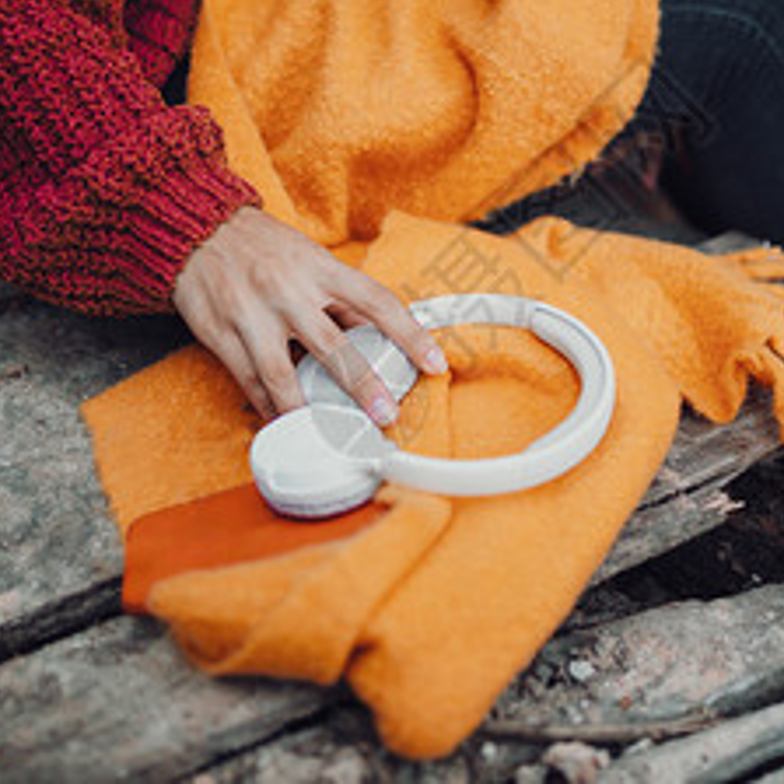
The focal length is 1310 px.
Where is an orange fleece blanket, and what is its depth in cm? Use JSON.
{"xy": [393, 194], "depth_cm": 76.2}
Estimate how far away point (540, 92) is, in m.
0.722
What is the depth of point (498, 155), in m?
0.736
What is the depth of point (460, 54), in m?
0.741
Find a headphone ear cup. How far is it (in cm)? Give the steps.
Position in the image: (316, 460)
Edge pixels: (253, 474), (393, 446)
Apparent size = √((393 − 253)² + (474 − 446)²) = 143 px
Actual size ≈ 6.5 cm
Distance = focal length × actual size / apparent size = 1310 × 6.5 / 143 = 59.5 cm
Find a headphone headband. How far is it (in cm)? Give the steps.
Position in the image: (369, 460)
Edge pixels: (253, 470), (614, 365)
Apparent size = √((614 − 253)² + (470 − 365)²) = 376 px
Actual size ≈ 17.3 cm
Distance = focal length × actual size / apparent size = 1310 × 17.3 / 376 = 60.3 cm
